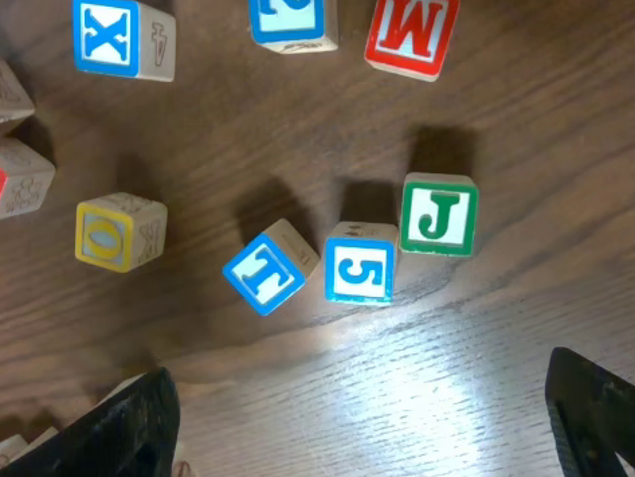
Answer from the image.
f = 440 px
Between the point at (287, 30) and the point at (43, 269), what's closest to the camera?

point at (287, 30)

From the camera's point of view, is the point at (325, 366) or the point at (318, 39) farther away?

point at (325, 366)

How far away does the point at (590, 261) sit from the point where this was shot? Use mm. Leave out the unit.

194

Straight-line distance, the point at (43, 269) to the point at (287, 30)? Use mm. Leave out the unit.

205

Taking 100 millimetres as the threshold, is the point at (632, 57) beyond it from the camera?

Yes

100 millimetres: is the point at (418, 211) farther than that from the camera?

Yes

How far does the point at (418, 211) sit from the point at (590, 261)? Use mm. Leave out the unit.

90

